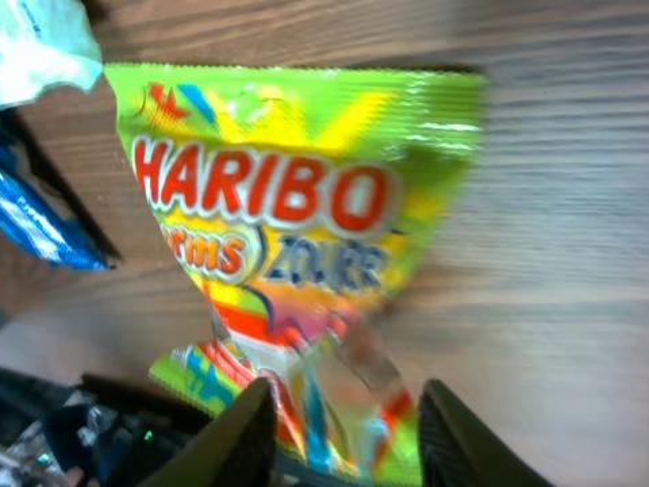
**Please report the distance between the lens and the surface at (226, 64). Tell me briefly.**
That's 15.1 centimeters.

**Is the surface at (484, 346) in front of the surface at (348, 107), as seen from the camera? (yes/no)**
No

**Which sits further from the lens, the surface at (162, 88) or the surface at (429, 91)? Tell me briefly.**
I'd go with the surface at (162, 88).

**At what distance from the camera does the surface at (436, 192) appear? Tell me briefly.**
13.5 centimeters, roughly.

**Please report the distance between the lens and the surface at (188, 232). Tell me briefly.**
About 16.2 centimeters from the camera.

